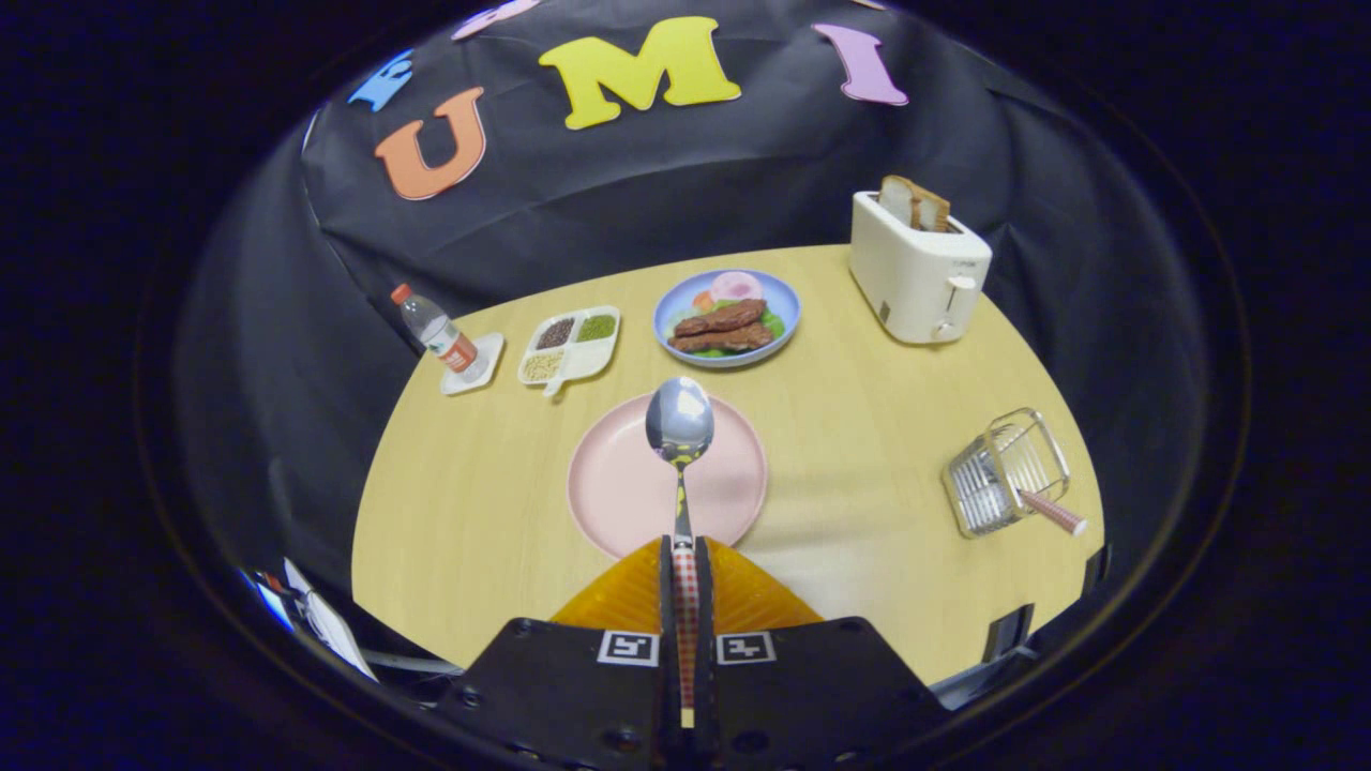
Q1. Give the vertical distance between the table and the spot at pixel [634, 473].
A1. 0.0 cm

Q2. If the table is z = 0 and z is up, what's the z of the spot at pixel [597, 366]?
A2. 1.7 cm

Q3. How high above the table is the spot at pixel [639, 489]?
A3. 0.0 cm

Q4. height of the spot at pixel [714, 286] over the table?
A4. 2.7 cm

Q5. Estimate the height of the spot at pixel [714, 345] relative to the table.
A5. 2.9 cm

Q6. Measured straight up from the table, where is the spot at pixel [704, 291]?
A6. 2.2 cm

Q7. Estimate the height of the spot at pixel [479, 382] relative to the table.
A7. 1.9 cm

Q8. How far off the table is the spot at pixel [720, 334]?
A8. 3.1 cm

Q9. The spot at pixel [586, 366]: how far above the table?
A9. 1.8 cm

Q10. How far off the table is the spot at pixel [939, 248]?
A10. 17.4 cm

